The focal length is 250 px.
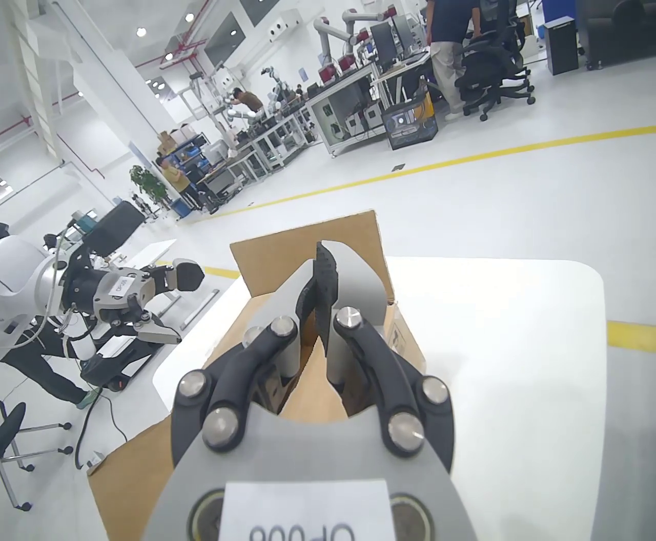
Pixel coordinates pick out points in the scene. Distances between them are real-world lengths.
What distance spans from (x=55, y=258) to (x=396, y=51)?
3.554 metres

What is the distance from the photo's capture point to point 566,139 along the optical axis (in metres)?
1.536

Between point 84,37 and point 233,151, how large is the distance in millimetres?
3084

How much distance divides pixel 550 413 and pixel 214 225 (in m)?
4.496

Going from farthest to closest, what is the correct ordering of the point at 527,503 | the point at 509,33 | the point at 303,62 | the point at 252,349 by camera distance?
the point at 303,62
the point at 509,33
the point at 527,503
the point at 252,349

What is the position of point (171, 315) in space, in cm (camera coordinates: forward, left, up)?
(236.0, 146.3, -56.4)

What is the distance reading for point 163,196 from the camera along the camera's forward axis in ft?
17.539

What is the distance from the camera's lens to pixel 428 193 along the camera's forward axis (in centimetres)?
189.8

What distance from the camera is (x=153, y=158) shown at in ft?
15.796

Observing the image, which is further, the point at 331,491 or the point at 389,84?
the point at 389,84

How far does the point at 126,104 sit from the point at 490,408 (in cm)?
638.4

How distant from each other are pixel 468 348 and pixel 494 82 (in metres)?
3.097

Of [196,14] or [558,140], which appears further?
[196,14]

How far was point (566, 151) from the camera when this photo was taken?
4.784 feet

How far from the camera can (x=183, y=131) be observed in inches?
191.12

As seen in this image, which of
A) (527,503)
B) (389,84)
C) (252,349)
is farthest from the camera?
(389,84)

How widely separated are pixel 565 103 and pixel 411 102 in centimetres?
137.9

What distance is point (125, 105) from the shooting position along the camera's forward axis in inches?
170.09

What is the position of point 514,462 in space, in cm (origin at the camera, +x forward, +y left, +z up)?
(25.2, -22.3, -23.5)

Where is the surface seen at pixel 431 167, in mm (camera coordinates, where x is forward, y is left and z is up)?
(2186, -1002, 823)

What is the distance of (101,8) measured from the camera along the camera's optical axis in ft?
11.641

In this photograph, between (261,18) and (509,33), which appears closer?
(509,33)

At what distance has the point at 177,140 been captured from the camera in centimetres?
475.4
